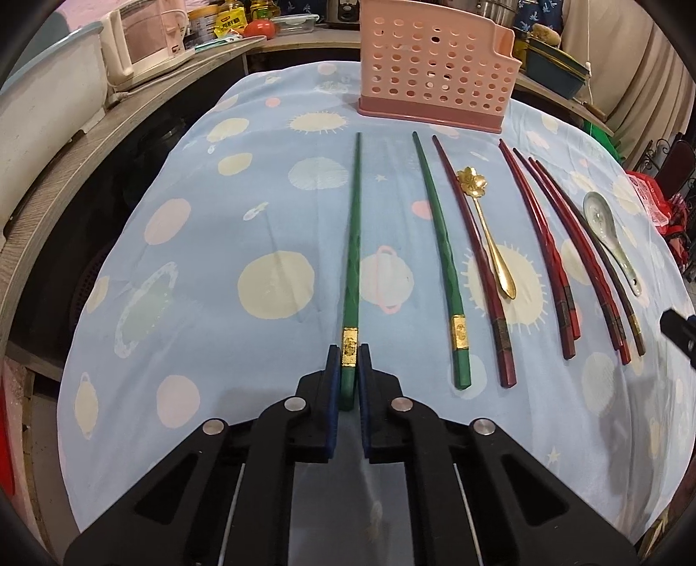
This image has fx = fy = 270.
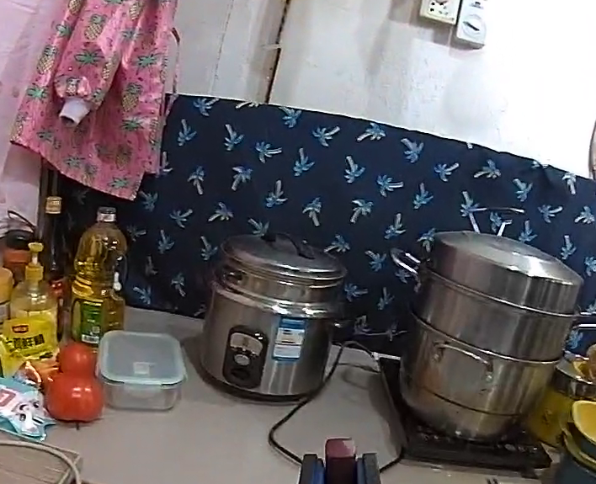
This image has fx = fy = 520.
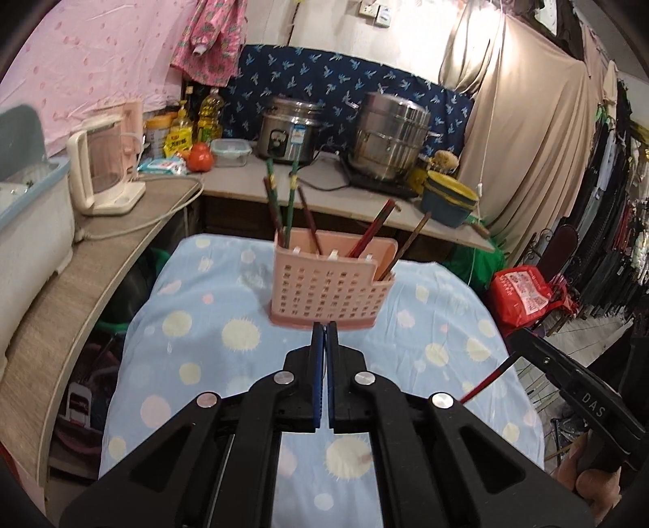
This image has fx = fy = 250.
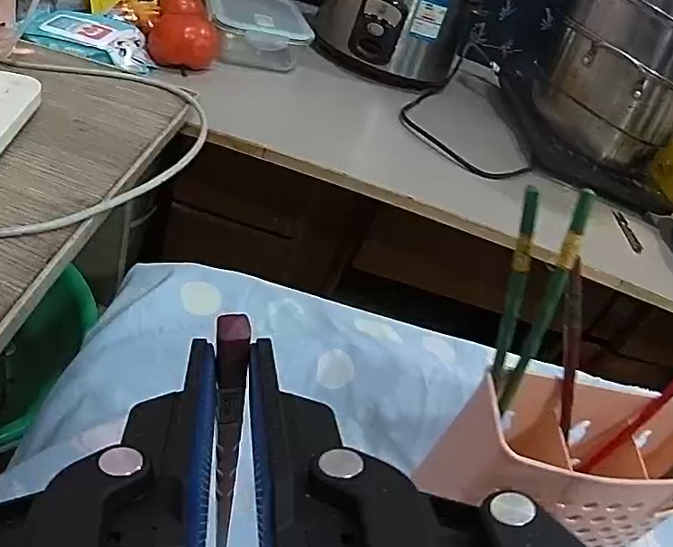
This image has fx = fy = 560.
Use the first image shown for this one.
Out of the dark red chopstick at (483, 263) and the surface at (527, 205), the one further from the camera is the surface at (527, 205).
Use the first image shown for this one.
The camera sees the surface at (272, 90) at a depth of 294 mm.
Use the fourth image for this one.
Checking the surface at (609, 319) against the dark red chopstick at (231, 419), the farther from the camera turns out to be the surface at (609, 319).
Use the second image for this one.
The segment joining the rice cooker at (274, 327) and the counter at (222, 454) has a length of 230 mm.
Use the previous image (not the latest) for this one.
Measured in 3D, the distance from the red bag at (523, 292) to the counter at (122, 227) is 1450 mm.
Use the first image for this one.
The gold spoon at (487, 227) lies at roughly 177 mm from the camera.
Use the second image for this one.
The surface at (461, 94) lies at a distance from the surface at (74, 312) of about 966 mm.
